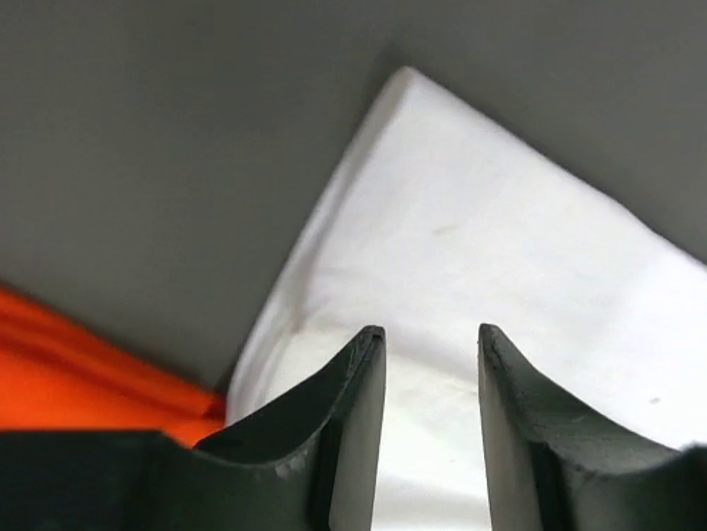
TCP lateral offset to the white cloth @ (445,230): 0.7 cm to the right
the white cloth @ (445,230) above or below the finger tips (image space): above
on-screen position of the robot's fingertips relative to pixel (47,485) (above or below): above
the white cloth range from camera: 25.2 cm
